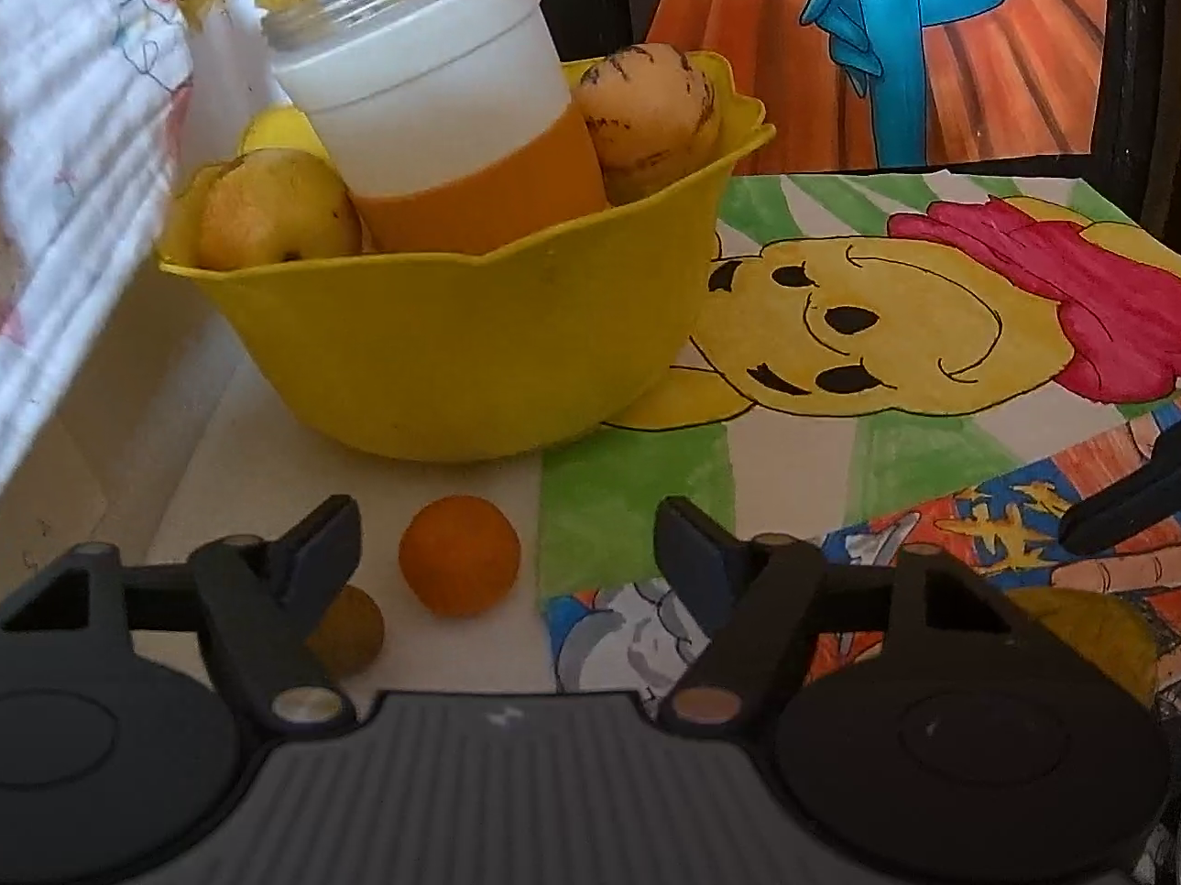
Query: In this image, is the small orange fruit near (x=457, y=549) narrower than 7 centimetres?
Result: Yes
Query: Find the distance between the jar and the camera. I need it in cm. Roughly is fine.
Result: 17 centimetres
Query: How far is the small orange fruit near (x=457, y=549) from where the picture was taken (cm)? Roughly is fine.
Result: 17 centimetres
